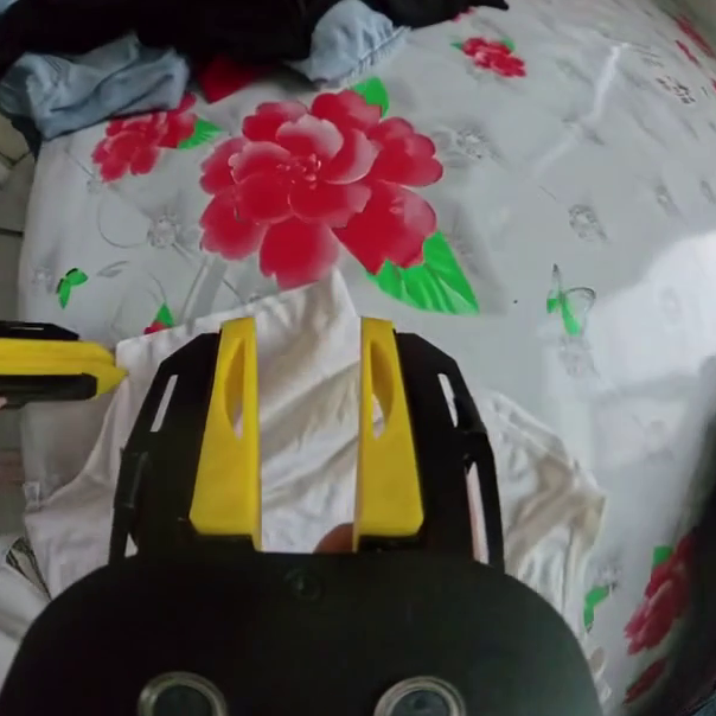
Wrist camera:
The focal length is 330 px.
What's the range from the camera to the spot at pixel [142, 275] (cm)? 26.5
Depth to the spot at pixel [304, 173], please. I need it in cm. 28.4
Estimate the real-world distance between the spot at pixel [538, 391] and the spot at pixel [379, 37]. I need it in cm. 42.2
